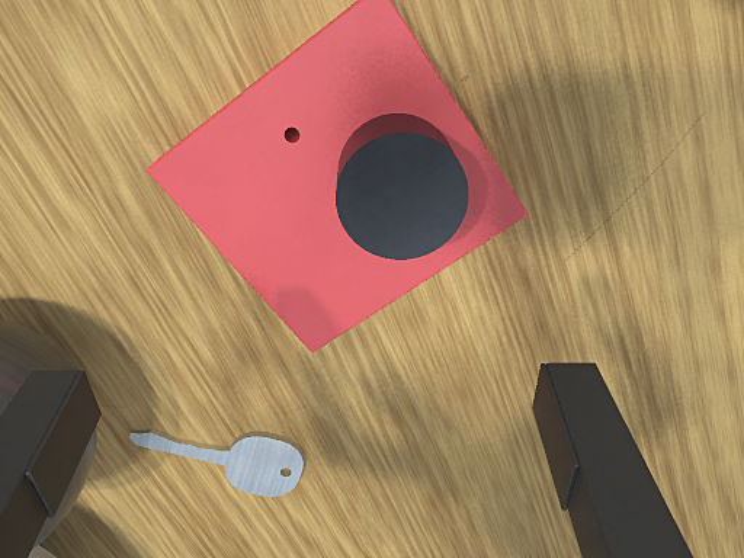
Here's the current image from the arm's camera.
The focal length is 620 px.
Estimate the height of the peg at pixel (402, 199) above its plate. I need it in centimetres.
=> 2.2
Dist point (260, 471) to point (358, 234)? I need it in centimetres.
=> 11.1
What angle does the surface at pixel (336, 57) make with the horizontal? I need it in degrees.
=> 0
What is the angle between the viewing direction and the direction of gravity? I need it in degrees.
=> 26
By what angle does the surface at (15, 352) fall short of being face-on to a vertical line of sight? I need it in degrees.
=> 86
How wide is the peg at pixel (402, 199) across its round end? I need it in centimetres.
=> 3.1
